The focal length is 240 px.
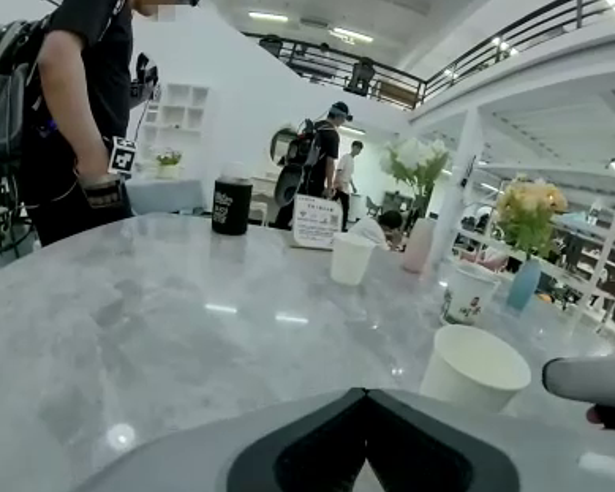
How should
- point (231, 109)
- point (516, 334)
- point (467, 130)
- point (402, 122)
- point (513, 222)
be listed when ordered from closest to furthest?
point (516, 334)
point (513, 222)
point (467, 130)
point (231, 109)
point (402, 122)

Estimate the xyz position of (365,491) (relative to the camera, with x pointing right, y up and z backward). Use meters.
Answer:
(0.024, -0.139, -0.093)

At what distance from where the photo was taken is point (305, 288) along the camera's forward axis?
13.73 inches

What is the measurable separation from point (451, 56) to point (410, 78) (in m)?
0.95

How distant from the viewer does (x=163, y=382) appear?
157 millimetres

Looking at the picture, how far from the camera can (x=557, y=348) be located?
23.6cm

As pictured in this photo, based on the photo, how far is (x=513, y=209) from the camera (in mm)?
394

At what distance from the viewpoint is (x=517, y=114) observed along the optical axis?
226.5cm

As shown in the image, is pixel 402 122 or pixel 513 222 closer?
pixel 513 222

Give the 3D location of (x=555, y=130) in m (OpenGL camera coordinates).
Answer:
(3.209, 1.743, -2.010)

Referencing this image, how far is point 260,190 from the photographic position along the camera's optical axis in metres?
3.38

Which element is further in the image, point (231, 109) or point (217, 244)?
point (231, 109)

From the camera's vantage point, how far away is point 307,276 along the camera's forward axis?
15.62 inches

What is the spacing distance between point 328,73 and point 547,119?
402.4 centimetres

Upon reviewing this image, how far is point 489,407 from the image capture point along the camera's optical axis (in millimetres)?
98

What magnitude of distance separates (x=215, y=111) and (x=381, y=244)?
9.554ft

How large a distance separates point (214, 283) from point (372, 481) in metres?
0.28

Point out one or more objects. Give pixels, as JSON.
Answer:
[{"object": "cream paper cup", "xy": [498, 366]}]
